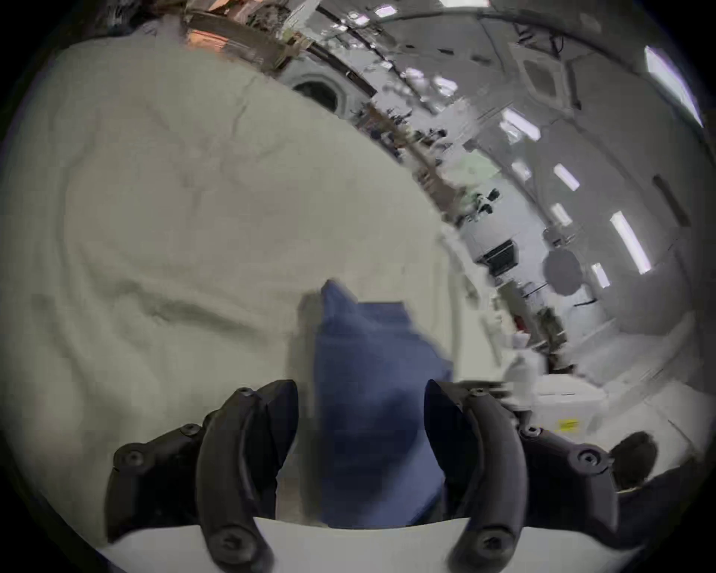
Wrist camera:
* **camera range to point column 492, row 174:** 3.84 m.
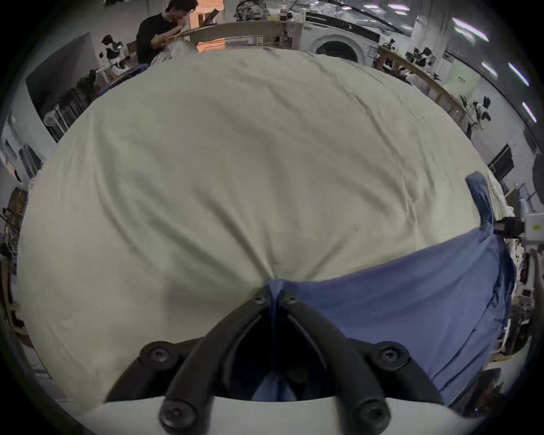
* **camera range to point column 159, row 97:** 0.18 m.
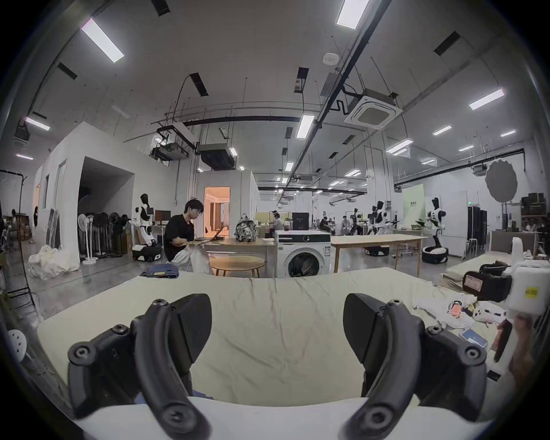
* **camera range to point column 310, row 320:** 0.60 m.
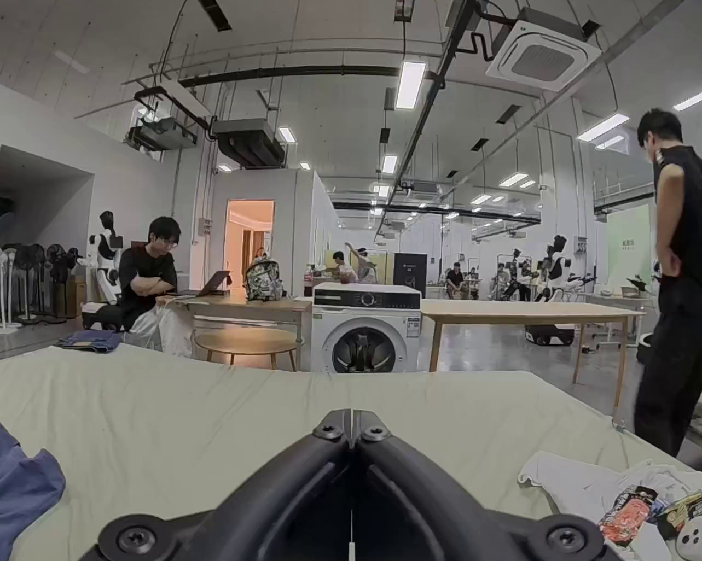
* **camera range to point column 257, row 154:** 5.82 m.
